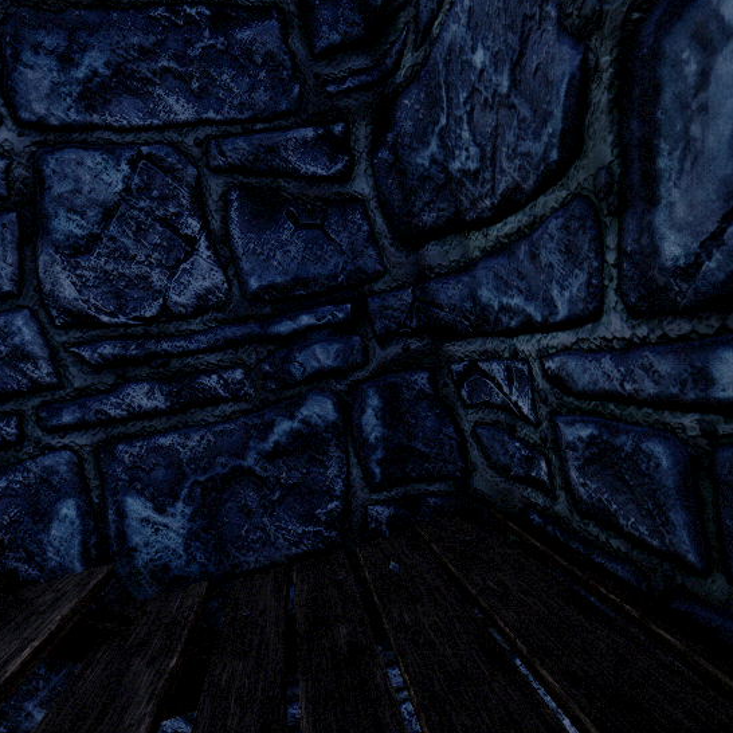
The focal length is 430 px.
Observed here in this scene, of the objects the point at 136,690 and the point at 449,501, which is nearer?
the point at 136,690

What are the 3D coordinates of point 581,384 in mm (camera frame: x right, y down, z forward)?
(658, 57, 1272)

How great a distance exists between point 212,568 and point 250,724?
1.11m

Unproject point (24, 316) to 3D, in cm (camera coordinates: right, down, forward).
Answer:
(-147, -21, 196)

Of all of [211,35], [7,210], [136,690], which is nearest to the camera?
[136,690]

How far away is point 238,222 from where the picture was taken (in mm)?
2121

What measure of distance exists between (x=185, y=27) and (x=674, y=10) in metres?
2.10

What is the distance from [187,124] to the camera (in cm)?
210

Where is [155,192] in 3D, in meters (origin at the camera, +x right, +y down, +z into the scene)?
(-0.96, -0.79, 2.07)

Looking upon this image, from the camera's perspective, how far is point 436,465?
2.17 m

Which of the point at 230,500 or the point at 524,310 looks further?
the point at 230,500

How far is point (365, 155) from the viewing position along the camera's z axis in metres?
2.17

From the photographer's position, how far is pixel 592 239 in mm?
1121

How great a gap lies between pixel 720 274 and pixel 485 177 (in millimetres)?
965

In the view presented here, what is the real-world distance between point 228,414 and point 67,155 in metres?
1.32

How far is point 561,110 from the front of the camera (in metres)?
1.15

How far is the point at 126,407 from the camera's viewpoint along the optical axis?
2.02 meters

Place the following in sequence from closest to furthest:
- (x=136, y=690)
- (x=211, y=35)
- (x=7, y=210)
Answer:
(x=136, y=690) → (x=7, y=210) → (x=211, y=35)

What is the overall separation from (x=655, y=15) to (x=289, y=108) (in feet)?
5.63

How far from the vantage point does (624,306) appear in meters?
1.05

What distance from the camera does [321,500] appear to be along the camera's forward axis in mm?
2144

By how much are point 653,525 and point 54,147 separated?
2.69 metres

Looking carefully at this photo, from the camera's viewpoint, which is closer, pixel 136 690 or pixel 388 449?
pixel 136 690
